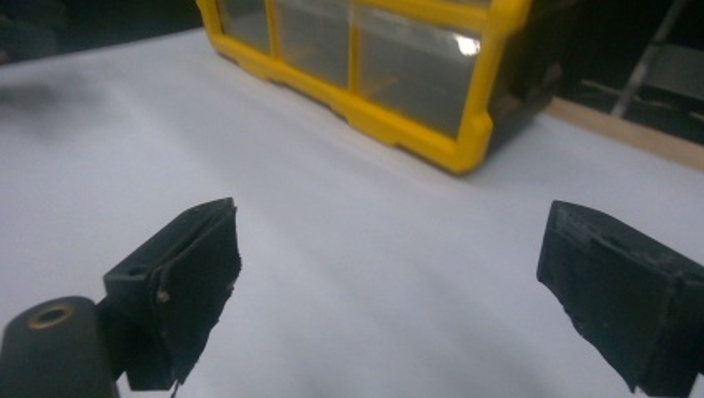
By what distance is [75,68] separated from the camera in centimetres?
44.0

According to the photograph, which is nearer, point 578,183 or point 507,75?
point 507,75

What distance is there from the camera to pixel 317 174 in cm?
28.9

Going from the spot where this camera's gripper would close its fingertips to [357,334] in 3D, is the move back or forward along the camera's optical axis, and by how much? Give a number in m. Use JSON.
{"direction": "forward", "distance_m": 0.076}

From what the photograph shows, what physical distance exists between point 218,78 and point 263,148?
167 mm

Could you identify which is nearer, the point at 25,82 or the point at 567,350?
the point at 567,350

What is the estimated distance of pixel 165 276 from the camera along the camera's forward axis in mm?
64

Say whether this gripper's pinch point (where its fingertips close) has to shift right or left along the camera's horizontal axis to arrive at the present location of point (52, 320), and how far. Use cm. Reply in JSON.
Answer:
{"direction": "left", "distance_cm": 5.6}

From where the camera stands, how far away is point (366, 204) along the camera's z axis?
26.3cm

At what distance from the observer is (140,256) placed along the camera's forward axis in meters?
0.066

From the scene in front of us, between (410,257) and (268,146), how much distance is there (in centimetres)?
16.5

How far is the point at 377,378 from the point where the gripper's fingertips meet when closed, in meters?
0.099

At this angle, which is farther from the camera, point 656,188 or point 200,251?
point 656,188

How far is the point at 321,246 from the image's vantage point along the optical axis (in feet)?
0.765

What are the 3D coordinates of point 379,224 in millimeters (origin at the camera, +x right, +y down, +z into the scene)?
(19, 18, 248)

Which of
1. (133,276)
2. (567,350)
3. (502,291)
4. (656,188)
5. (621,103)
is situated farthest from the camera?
(621,103)

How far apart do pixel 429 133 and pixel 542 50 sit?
106 mm

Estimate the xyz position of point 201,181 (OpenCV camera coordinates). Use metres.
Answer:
(-0.116, -0.013, 0.281)

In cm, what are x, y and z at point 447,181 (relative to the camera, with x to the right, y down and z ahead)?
(7.6, -1.3, 28.5)

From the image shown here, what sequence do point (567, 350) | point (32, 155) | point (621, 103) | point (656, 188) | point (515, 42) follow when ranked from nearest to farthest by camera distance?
point (567, 350), point (515, 42), point (656, 188), point (32, 155), point (621, 103)

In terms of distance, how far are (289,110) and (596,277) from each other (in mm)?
332

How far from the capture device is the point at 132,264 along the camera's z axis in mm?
64

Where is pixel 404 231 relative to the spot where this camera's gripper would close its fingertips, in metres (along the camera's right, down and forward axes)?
(0.027, 0.016, 0.131)

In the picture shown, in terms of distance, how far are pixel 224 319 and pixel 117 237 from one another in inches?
4.08

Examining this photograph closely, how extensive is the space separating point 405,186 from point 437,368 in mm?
140

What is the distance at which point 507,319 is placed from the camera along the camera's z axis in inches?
7.68

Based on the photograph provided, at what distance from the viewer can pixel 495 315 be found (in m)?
0.197
